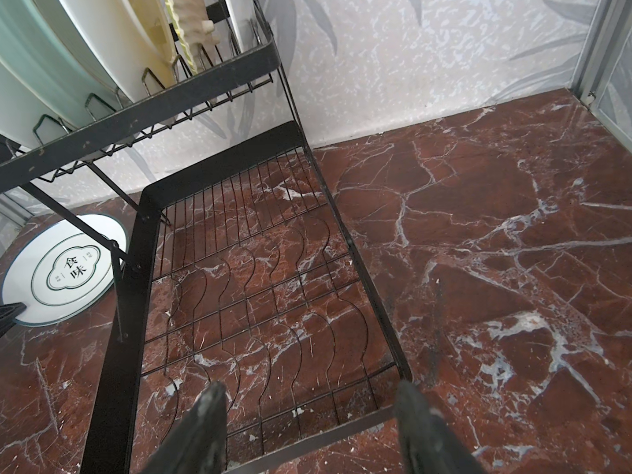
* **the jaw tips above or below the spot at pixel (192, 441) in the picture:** above
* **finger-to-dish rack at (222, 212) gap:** 18 in
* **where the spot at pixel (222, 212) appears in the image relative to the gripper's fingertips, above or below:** above
